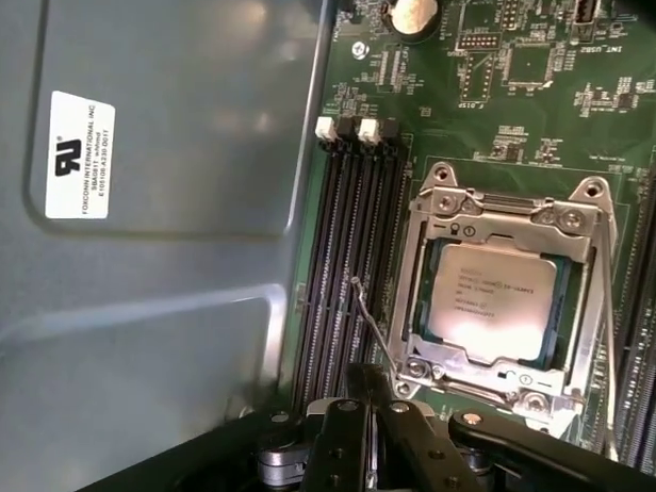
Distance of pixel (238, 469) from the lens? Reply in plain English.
Pixel (238, 469) has a depth from the camera of 96 millimetres.
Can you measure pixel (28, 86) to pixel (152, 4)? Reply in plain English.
The estimated distance from pixel (152, 4) to pixel (28, 86) is 43 millimetres.
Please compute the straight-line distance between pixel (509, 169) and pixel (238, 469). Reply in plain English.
The distance of pixel (509, 169) from pixel (238, 469) is about 140 millimetres.
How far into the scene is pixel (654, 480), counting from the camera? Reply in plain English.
Along the camera's viewing axis, pixel (654, 480) is 76 millimetres out.
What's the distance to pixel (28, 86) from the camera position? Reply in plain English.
The scene depth at pixel (28, 86) is 92 millimetres.
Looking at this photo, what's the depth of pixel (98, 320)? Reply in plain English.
The camera is separated from pixel (98, 320) by 119 millimetres.
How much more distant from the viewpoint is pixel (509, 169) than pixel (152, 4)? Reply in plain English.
Relative to pixel (152, 4), pixel (509, 169) is further back by 49 millimetres.
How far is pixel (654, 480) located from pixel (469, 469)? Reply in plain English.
Pixel (469, 469) lies at a distance from pixel (654, 480) of about 33 millimetres.
